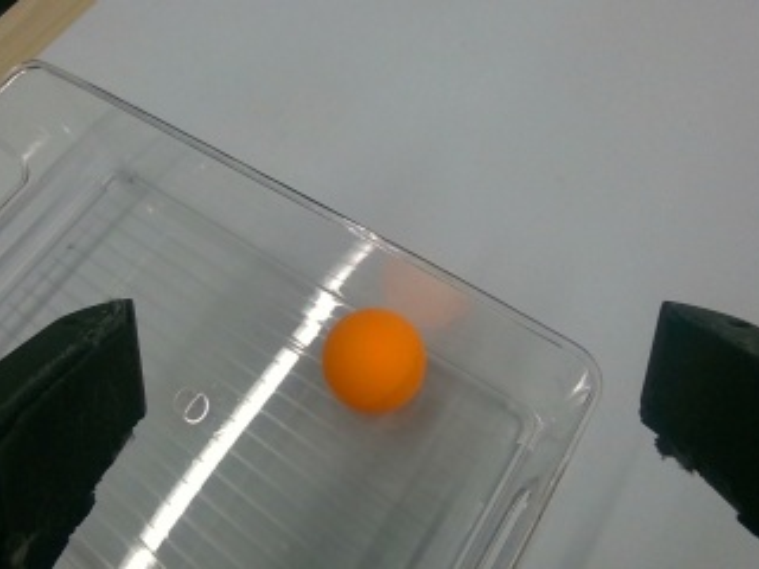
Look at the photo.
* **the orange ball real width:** 39 millimeters.
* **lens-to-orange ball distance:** 190 millimeters.
